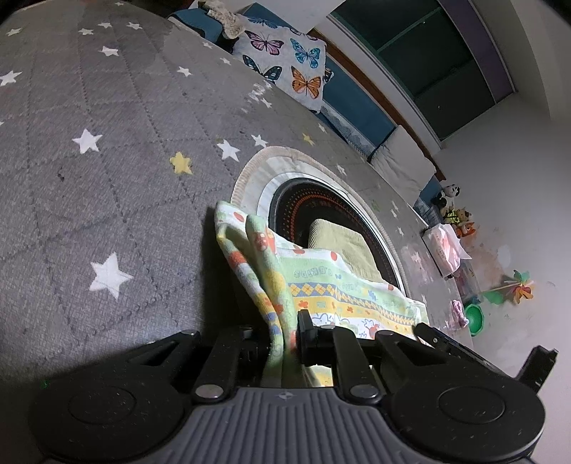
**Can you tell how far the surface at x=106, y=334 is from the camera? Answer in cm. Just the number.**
10.0

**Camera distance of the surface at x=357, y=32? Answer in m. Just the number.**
1.762

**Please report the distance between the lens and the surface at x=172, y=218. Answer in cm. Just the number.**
15.8

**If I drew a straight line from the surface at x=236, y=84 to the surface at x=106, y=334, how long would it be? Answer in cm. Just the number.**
35.2

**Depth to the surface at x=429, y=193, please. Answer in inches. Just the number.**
88.0

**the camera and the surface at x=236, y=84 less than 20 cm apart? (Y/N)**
N

